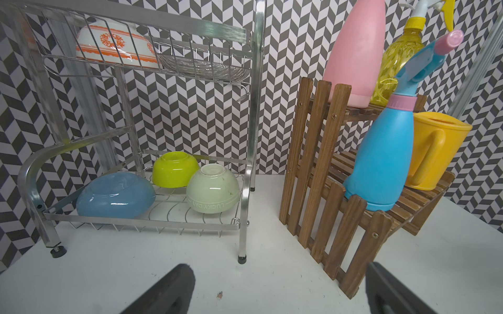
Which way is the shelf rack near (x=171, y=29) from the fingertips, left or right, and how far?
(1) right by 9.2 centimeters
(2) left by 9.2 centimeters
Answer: (2) left by 9.2 centimeters
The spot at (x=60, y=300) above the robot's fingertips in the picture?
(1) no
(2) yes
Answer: (1) no
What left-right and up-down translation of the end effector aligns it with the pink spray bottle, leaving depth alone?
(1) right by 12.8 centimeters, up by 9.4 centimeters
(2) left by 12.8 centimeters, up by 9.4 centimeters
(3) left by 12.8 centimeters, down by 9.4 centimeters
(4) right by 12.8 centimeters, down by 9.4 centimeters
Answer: (1) right by 12.8 centimeters, up by 9.4 centimeters
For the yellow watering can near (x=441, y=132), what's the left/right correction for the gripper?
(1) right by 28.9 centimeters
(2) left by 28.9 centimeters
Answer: (1) right by 28.9 centimeters
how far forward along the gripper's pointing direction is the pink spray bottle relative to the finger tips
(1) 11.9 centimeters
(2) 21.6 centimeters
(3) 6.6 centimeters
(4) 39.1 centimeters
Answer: (2) 21.6 centimeters
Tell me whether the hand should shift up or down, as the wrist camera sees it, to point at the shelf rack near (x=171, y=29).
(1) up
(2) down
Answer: (1) up
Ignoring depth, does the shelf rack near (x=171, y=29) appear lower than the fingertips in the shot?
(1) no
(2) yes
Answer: (1) no
